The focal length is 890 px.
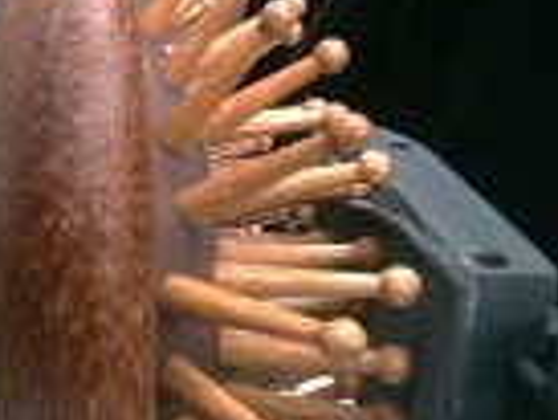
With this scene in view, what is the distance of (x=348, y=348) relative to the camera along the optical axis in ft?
0.282

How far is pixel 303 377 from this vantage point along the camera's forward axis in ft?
0.300

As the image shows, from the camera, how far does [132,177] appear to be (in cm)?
7.4

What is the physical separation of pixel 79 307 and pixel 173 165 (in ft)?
0.108

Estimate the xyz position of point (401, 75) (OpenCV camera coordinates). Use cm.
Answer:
(18.6, -21.8, 149.7)

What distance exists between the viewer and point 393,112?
153.9cm

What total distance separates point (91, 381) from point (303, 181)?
3.6cm

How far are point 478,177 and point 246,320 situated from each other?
1448mm

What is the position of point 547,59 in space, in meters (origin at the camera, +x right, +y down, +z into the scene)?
(0.376, -0.223, 1.400)

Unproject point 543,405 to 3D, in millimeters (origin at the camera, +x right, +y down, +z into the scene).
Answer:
(21, 16, 82)

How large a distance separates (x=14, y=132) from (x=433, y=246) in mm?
41

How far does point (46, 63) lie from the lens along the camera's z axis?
0.250ft

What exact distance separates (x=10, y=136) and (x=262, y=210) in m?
0.031

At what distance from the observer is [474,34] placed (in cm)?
148.9

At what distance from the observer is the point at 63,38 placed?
77mm

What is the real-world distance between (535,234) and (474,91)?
235mm

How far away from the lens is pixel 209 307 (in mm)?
87

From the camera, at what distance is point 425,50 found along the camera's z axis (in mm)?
1492
